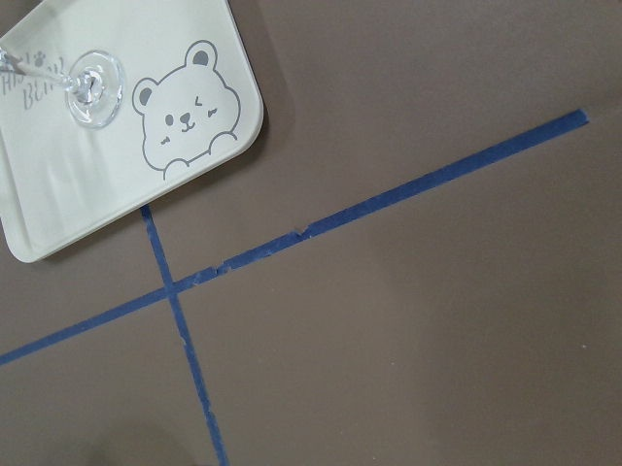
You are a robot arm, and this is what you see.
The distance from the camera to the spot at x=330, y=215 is 322 millimetres.
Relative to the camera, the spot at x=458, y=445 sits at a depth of 290 millimetres.
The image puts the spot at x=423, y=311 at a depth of 297 millimetres.
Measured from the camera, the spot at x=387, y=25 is 303 millimetres away.
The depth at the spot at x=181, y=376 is 379 millimetres.
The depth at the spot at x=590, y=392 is 260 millimetres.
